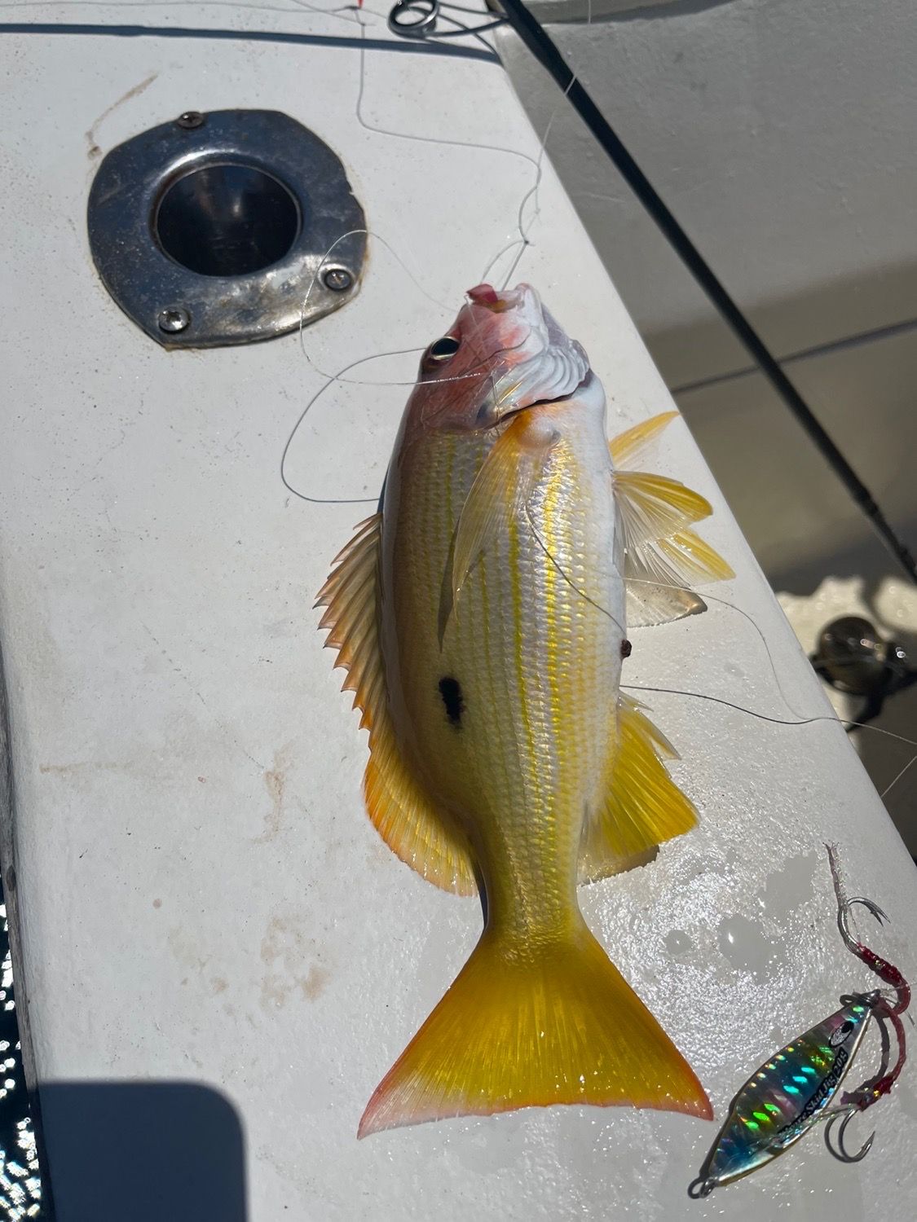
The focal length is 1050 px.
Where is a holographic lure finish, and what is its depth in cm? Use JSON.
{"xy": [787, 1094], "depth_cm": 27.1}
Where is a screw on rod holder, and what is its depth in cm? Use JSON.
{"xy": [225, 227], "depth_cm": 41.5}
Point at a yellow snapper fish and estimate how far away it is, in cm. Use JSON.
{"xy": [520, 706], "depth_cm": 29.5}
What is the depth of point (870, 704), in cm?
51.4
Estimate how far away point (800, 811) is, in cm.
30.7
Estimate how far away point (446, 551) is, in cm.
30.2
